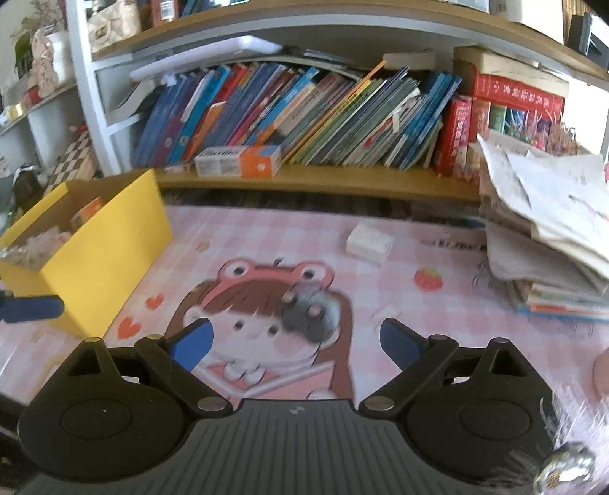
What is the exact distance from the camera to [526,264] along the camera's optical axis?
9.32 inches

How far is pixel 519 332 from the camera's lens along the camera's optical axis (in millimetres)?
241

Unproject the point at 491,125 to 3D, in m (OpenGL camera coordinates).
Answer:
(0.373, 0.242, -0.401)

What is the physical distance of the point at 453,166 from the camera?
1.392 ft

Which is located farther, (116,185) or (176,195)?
(176,195)

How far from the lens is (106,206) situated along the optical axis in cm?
27.5

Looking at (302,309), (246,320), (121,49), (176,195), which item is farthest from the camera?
(176,195)

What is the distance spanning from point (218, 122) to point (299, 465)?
534 mm

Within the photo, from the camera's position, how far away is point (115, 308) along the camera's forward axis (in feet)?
0.988

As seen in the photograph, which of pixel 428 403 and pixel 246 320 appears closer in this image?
pixel 428 403

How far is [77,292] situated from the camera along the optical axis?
239 millimetres

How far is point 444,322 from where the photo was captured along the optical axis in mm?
271

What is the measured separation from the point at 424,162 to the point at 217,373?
46.5 centimetres

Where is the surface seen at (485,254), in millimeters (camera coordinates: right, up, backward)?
(277, -1, -343)

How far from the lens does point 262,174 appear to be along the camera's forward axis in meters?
0.460

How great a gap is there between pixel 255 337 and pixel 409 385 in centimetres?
23.1

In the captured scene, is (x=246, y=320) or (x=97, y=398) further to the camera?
(x=246, y=320)

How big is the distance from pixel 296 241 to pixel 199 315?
16.5cm

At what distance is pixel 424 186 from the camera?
0.421m

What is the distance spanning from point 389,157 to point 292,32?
0.338 meters

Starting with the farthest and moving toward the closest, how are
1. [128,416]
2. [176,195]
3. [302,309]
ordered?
[176,195], [302,309], [128,416]

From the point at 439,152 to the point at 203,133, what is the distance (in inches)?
16.94

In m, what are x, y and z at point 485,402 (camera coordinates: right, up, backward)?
(0.044, -0.034, -0.048)
